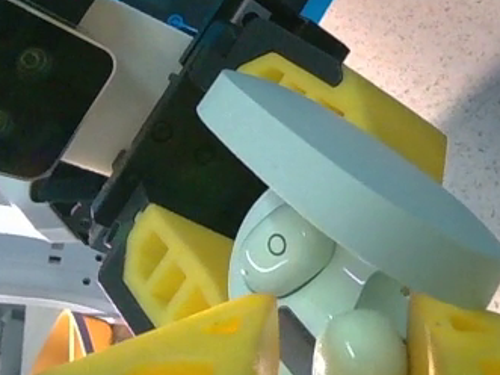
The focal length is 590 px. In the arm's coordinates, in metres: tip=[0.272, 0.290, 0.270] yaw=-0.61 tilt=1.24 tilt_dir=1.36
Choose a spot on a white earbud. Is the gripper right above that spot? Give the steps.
White earbud: at (284, 250)
Where the gripper would land: (344, 324)
Error right in the picture ≈ -0.016 m
Error up in the picture ≈ 0.016 m
Picture right, in the arm's axes = (cos(yaw), sin(yaw)) = (cos(-0.61), sin(-0.61)) = (0.820, -0.573)
Picture up, in the arm's axes = (-sin(yaw), cos(yaw)) = (0.573, 0.820)
Move = error right · picture right + error up · picture up = -0.016 · (0.820, -0.573) + 0.016 · (0.573, 0.820) = (-0.004, 0.022) m
Goal = tip + move = (0.272, 0.290) + (-0.004, 0.022) = (0.268, 0.312) m
Distance to move = √((-0.004)² + 0.022²) = 0.022 m
Lined up (within 0.02 m)? 0.022 ≥ 0.02, so no
